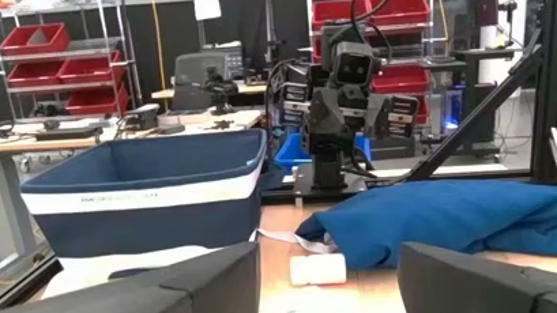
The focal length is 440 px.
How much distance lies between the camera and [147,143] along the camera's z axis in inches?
29.88

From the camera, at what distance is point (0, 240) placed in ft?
9.731

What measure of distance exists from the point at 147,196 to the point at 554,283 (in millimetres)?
476

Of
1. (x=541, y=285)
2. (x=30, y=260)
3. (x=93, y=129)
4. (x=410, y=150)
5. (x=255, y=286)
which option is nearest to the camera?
(x=541, y=285)

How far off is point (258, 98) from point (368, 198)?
332.3cm

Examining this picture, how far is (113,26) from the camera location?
473.1 centimetres

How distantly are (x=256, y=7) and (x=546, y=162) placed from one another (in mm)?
4227

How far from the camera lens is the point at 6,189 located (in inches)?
100.71

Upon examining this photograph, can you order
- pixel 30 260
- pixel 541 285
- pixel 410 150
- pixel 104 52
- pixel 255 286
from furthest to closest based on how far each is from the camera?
pixel 104 52, pixel 410 150, pixel 30 260, pixel 255 286, pixel 541 285

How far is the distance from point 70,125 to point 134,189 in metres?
2.184

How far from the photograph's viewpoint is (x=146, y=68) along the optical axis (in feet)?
15.631

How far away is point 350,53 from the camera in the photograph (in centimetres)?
59.0

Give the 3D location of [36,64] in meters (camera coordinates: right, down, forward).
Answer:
(-2.394, -0.901, 4.494)

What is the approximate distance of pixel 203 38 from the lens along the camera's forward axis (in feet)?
15.387

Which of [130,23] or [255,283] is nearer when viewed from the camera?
[255,283]

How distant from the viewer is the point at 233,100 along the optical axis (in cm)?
352.0

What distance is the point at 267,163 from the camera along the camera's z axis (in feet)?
2.089

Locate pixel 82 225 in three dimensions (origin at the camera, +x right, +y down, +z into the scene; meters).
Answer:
(-0.230, 0.081, 0.519)

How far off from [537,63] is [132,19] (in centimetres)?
466.9

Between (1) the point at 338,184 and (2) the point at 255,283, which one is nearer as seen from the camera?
(2) the point at 255,283

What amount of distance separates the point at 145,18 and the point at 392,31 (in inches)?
101.32

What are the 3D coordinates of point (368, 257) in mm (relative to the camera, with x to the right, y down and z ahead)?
(104, 118, 500)

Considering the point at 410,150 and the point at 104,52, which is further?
the point at 104,52
